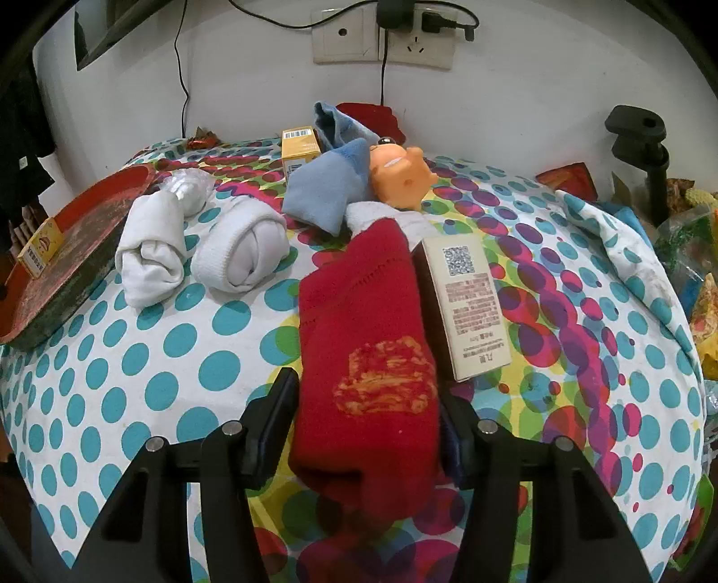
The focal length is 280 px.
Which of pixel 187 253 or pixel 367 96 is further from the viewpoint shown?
pixel 367 96

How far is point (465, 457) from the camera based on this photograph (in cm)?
6.6

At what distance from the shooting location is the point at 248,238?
13.9 centimetres

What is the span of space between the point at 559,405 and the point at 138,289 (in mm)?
257

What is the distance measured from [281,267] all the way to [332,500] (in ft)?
0.46

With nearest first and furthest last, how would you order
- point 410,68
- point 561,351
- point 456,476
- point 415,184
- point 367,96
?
point 456,476
point 561,351
point 415,184
point 410,68
point 367,96

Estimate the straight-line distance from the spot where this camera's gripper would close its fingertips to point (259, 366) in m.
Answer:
0.05

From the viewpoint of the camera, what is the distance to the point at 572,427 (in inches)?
4.01

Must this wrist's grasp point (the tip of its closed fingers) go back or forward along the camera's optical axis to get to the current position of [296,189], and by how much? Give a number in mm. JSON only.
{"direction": "forward", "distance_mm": 47}

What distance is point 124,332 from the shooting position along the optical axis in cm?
14.2

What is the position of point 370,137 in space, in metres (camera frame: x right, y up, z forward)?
(0.011, 0.145, 0.208)

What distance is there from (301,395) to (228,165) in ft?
1.08

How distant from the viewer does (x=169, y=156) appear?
1.121 ft

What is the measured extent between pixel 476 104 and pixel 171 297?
1.182ft

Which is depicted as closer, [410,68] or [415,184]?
[415,184]

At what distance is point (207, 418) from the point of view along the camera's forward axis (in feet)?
0.37

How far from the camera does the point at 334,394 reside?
0.285ft

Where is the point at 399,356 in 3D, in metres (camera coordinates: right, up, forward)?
(0.013, -0.016, 0.085)

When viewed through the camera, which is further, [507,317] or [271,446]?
[507,317]

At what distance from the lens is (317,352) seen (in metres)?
0.10

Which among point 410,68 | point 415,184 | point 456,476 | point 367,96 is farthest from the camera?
point 367,96

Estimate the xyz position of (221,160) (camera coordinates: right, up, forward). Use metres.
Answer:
(-0.191, 0.201, 0.315)

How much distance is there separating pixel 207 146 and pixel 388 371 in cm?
47.8

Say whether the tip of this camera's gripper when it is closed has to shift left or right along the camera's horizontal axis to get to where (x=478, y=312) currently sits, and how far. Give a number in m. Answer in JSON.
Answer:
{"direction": "right", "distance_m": 0.048}

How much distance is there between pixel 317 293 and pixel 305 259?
0.06 metres

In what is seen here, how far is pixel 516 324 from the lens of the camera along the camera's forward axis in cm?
14.5

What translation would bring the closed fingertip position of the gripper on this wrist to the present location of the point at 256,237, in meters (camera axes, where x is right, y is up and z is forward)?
(-0.056, 0.073, 0.011)
